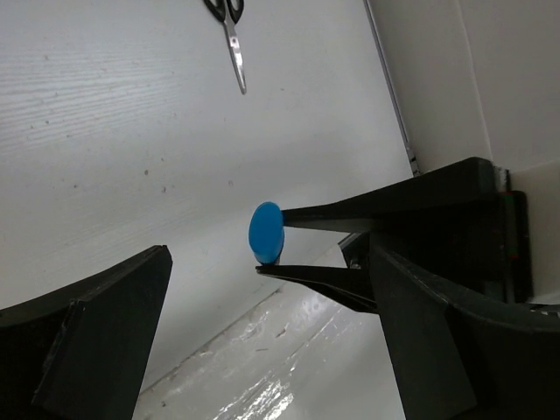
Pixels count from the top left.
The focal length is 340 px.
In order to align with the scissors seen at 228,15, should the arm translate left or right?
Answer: left
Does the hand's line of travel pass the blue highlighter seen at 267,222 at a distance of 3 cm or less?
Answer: yes
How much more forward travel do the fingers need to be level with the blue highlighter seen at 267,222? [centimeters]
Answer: 3.1 cm
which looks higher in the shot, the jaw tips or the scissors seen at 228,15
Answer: the scissors seen at 228,15
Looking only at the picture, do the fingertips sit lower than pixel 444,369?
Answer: no
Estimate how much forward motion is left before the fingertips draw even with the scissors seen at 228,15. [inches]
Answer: 16.3 in
